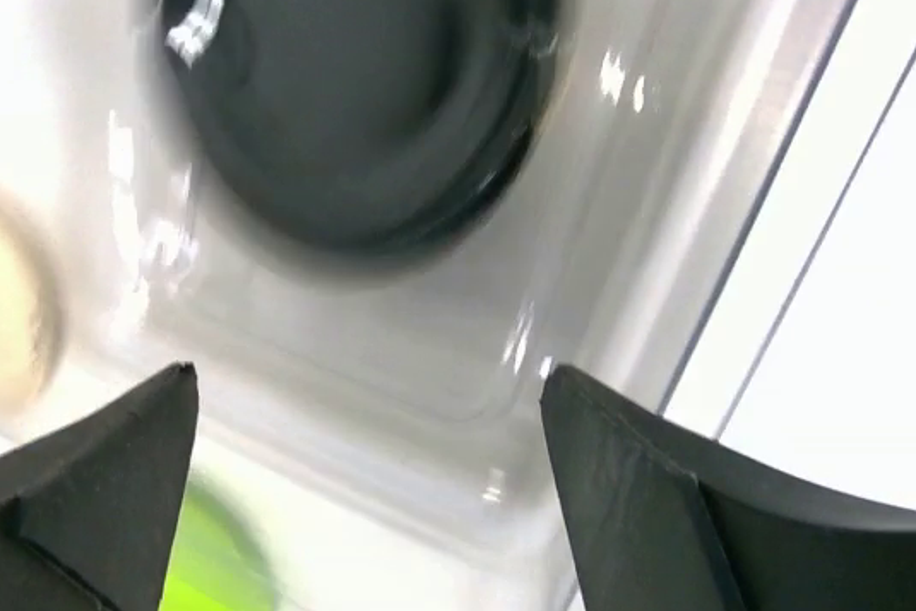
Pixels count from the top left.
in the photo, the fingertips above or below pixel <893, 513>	above
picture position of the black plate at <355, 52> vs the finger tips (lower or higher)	higher
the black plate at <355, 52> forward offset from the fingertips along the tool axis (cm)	13.9
